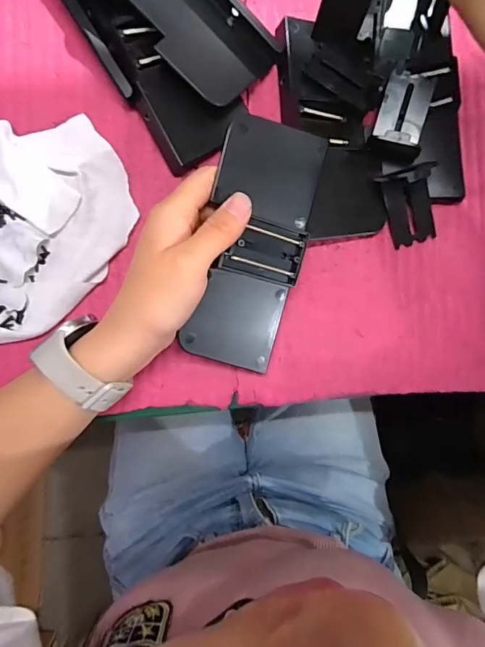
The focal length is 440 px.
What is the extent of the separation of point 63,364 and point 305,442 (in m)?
0.370

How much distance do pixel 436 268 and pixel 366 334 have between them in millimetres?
79

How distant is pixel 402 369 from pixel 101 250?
0.804 ft

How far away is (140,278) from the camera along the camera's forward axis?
0.257m

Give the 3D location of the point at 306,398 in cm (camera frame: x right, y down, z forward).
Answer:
(4.8, 5.7, 33.3)

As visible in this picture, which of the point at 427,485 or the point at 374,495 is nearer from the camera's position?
the point at 374,495

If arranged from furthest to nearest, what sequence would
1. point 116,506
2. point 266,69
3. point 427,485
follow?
point 427,485
point 116,506
point 266,69

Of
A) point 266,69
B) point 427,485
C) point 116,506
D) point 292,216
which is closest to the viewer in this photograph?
point 292,216

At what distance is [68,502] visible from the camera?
3.452 ft

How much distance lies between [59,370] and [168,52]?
226mm

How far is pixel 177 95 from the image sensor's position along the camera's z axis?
32.1 centimetres

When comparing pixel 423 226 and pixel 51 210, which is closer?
pixel 51 210

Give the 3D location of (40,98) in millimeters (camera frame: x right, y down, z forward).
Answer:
(-150, -168, 328)

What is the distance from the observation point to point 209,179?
27.7cm

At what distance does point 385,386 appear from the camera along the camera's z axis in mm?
342

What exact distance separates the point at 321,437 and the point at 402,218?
0.310m

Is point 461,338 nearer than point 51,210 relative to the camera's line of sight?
No

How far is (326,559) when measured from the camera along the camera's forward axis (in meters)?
0.311

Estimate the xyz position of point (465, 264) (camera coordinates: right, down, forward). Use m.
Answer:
(0.178, -0.047, 0.350)

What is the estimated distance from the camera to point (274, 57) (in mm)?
336

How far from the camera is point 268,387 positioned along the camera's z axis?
33.2 cm

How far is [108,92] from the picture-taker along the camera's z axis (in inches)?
13.04

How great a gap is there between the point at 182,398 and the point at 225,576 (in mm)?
133
